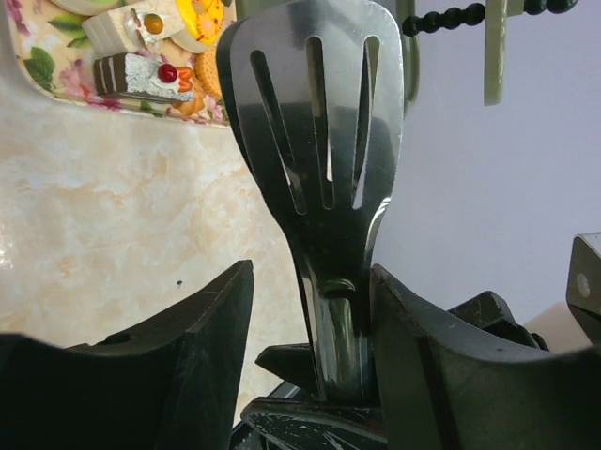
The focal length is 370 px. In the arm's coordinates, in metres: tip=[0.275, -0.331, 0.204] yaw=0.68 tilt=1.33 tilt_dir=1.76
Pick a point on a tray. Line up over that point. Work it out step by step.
Tray: pixel (51, 44)
Where the gripper would land: (54, 276)
Gap right in the picture ≈ -0.023 m
Gap up in the picture ≈ 0.151 m
Picture right, in the arm's axes = (cos(yaw), sin(yaw)) = (cos(0.68), sin(0.68)) = (0.778, 0.629)
Picture up, in the arm's axes = (-sin(yaw), cos(yaw)) = (-0.629, 0.778)
Move = gap right × picture right + gap up × picture up = -0.023 × (0.778, 0.629) + 0.151 × (-0.629, 0.778) = (-0.113, 0.103) m
Target = tip + move = (0.275, -0.331) + (-0.113, 0.103) = (0.162, -0.228) m
Length of the move = √((-0.113)² + 0.103²) = 0.153 m
Lined up before the move (within 0.02 m)? 0.153 ≥ 0.02, so no
